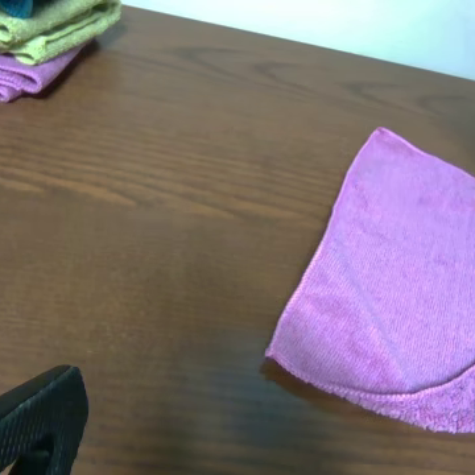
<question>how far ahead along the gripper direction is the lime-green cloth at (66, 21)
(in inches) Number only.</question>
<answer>14</answer>
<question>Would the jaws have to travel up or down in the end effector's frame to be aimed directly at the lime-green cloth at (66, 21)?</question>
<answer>up</answer>
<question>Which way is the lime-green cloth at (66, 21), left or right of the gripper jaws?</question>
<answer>left</answer>
